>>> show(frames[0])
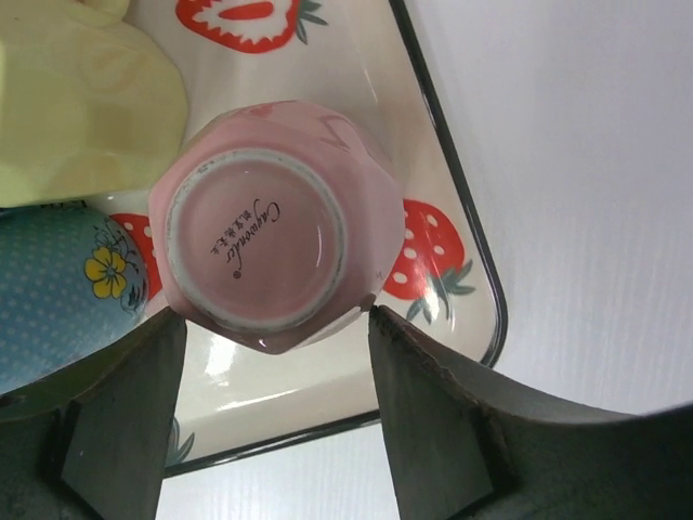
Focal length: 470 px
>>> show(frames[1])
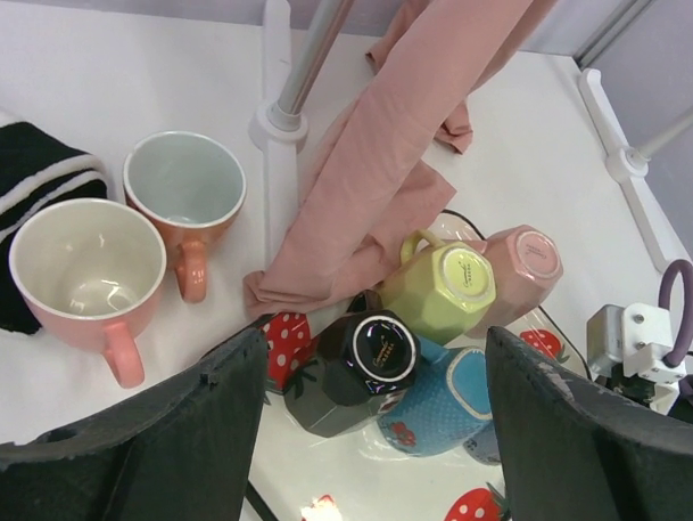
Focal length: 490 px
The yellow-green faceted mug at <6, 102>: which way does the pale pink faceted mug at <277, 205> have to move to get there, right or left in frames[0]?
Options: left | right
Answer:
left
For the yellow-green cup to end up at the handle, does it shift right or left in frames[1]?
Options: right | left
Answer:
left
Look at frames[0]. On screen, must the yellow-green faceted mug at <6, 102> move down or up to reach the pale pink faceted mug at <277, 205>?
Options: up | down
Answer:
down
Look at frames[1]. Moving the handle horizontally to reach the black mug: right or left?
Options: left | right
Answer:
right
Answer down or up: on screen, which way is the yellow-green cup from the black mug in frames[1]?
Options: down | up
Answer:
up
